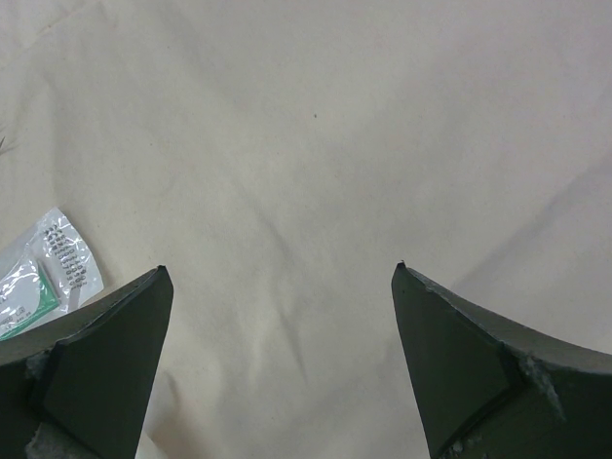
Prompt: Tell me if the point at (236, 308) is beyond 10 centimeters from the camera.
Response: yes

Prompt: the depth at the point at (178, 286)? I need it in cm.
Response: 24.6 centimeters

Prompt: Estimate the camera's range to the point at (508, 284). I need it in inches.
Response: 10.2 inches

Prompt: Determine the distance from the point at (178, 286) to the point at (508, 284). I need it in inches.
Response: 7.8 inches

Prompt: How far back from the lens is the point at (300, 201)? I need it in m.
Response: 0.259 meters

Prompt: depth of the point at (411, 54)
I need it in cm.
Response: 28.0 centimeters

